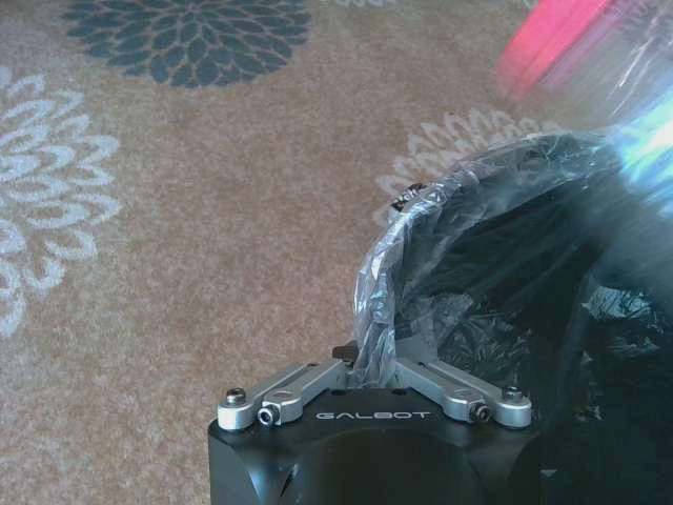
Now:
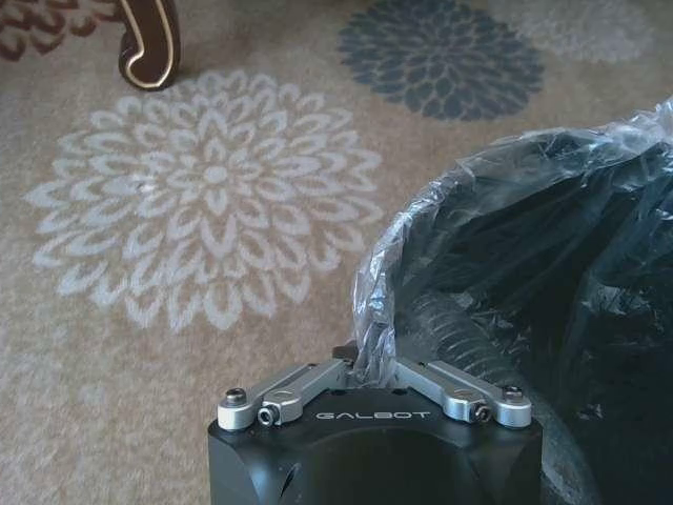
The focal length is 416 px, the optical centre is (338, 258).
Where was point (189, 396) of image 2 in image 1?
out of view
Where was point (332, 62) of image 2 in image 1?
[56, 34]
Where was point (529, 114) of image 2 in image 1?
[292, 68]
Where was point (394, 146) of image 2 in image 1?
[136, 126]
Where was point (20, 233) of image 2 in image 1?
out of view
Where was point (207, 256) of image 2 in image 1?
out of view
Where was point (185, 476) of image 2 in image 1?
out of view
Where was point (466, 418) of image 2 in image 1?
moved
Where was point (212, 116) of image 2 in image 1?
out of view
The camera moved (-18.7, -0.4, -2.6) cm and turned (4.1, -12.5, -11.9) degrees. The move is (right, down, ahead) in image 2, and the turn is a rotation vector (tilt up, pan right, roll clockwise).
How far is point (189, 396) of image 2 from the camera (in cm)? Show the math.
In image 1: out of view, so can't triangulate
Depth ≈ 40.7 cm
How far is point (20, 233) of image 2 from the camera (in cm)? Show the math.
In image 1: out of view, so can't triangulate
Depth ≈ 48.8 cm
